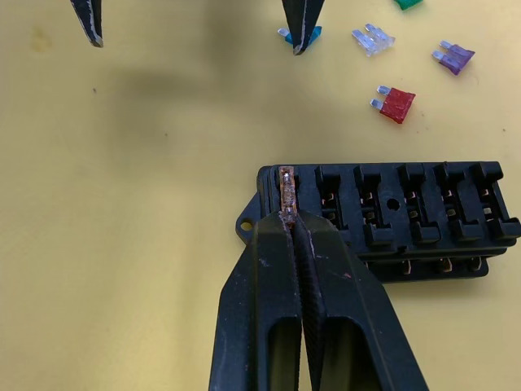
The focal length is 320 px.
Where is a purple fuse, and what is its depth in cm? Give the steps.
Pixel: (457, 57)
Edge pixels: (440, 44), (466, 64)
Size in the image = sqrt((466 - 440)^2 + (64 - 44)^2) = 33 px
True size ≈ 1.9 cm
Distance from the camera = focal length * true size / size in the image = 320 * 1.9 / 33 = 18.4 cm
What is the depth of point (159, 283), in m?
0.126
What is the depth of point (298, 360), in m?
0.062
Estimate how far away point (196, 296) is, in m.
0.126
